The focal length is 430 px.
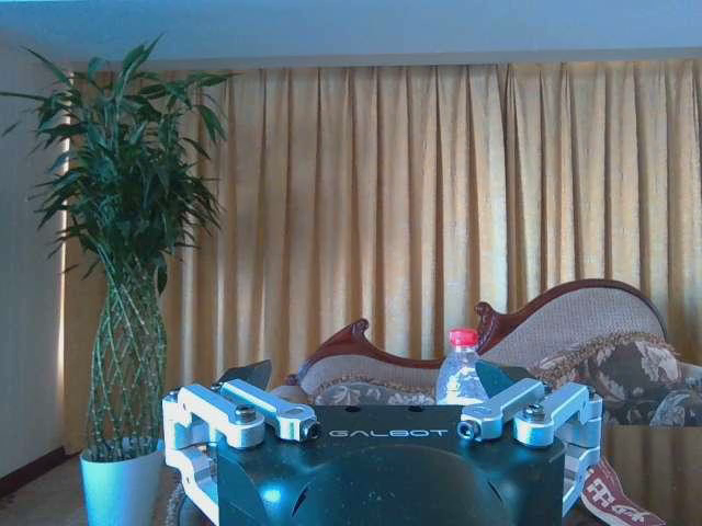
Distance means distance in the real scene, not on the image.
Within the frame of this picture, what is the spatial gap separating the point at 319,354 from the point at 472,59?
1.86 metres

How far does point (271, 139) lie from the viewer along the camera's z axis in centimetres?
259.4

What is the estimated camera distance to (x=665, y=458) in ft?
2.12

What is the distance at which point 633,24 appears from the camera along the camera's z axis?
80.66 inches

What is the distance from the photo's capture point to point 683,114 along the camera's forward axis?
98.85 inches

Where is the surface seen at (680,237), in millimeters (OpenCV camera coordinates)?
(1909, -185, 2488)

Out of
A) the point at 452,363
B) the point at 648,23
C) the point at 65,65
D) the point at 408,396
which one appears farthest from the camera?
the point at 65,65

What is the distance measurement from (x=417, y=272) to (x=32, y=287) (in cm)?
214.3

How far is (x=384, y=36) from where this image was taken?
2.16 meters

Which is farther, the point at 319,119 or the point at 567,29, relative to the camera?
the point at 319,119

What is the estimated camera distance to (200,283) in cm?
258.5

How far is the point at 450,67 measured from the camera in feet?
8.37

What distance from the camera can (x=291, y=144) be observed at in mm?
2588

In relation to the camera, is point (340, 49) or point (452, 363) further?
point (340, 49)

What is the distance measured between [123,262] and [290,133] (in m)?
1.24

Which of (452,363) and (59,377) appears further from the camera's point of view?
(59,377)

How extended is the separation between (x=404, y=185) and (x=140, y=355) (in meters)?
1.64

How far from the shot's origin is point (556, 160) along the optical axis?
2.54 metres

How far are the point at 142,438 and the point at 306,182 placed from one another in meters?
1.59

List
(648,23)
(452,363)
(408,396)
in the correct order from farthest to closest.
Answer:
(648,23) → (408,396) → (452,363)

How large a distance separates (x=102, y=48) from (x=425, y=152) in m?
1.83

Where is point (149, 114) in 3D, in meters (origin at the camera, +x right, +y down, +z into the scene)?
(-0.956, -0.730, 2.024)

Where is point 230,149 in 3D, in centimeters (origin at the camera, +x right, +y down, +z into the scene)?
(-73.4, -72.2, 260.2)
